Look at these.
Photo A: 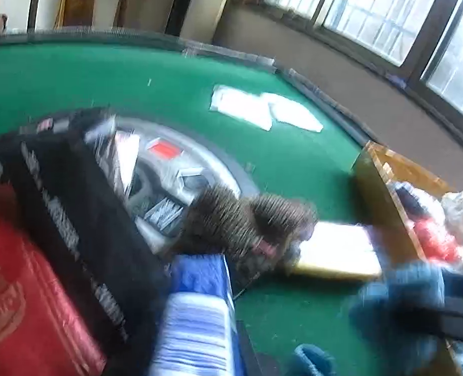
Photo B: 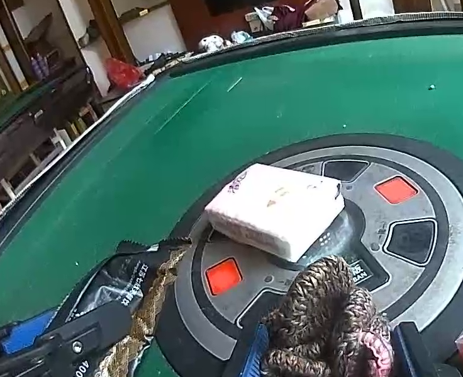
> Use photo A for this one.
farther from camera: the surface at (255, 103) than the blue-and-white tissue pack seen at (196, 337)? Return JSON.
{"answer": true}
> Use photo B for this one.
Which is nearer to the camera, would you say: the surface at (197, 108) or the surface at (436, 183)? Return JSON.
{"answer": "surface at (436, 183)"}
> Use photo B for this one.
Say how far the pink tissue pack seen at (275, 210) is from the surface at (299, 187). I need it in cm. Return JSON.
{"answer_cm": 2.1}
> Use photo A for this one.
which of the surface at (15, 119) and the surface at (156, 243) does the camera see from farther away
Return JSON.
{"answer": "surface at (15, 119)"}
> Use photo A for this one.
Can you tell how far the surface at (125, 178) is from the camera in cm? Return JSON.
{"answer_cm": 18.0}
